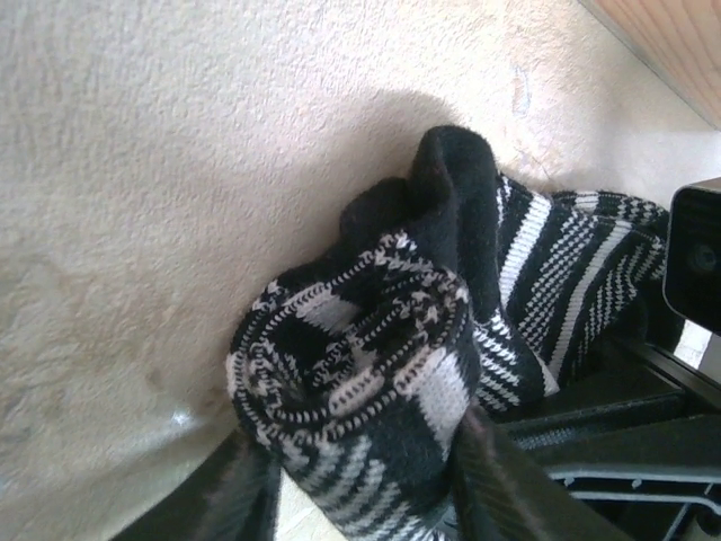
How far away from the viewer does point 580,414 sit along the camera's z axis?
0.119 metres

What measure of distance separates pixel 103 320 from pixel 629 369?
14.6 centimetres

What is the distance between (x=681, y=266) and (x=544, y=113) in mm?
61

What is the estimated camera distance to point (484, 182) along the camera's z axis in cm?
9.8

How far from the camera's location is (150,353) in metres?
0.078

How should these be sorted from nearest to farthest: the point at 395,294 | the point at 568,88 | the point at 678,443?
the point at 395,294
the point at 678,443
the point at 568,88

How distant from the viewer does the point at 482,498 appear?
6.5 centimetres

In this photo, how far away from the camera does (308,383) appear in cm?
8.3

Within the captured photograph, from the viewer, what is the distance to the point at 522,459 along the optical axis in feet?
0.219

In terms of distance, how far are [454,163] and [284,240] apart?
40 millimetres

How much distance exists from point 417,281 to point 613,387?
0.280 feet

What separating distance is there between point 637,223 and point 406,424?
0.125 metres

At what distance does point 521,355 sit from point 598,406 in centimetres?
2.7

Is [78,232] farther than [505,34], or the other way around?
[505,34]

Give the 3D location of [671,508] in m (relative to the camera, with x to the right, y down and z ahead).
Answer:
(0.079, 0.060, 0.109)

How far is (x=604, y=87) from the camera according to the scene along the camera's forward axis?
0.497 ft

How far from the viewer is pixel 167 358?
0.080m

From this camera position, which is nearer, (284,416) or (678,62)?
(284,416)

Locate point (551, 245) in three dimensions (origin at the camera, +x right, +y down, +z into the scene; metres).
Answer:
(0.059, -0.007, 0.133)

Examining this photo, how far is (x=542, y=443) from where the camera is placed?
115 millimetres

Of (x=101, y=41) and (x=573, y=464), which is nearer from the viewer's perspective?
(x=101, y=41)

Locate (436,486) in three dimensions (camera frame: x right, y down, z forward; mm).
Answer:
(14, 39, 77)

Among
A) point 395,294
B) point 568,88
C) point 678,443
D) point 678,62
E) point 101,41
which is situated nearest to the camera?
point 101,41
